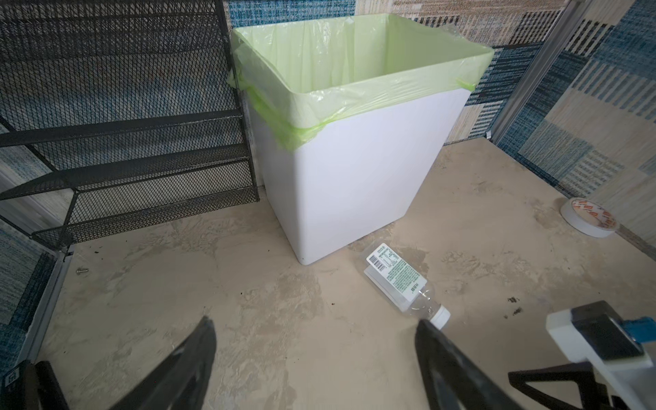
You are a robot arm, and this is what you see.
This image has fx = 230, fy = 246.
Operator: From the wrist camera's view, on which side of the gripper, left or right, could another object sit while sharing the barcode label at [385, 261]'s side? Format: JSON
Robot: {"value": "right"}
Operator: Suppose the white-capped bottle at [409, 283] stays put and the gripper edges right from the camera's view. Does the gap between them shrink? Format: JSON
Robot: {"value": "yes"}
